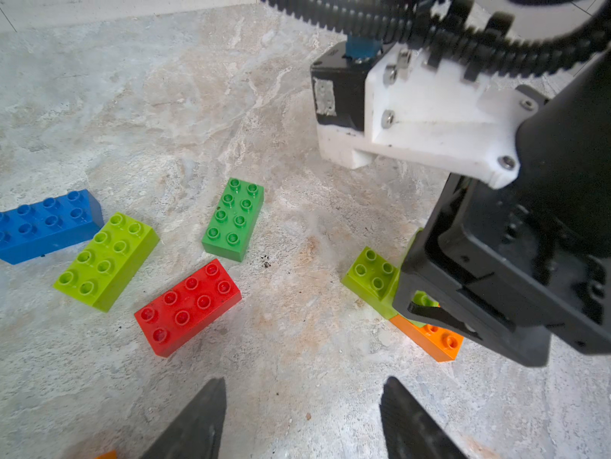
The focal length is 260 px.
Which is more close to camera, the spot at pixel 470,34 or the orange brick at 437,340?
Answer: The spot at pixel 470,34.
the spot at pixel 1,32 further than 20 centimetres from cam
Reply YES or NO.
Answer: YES.
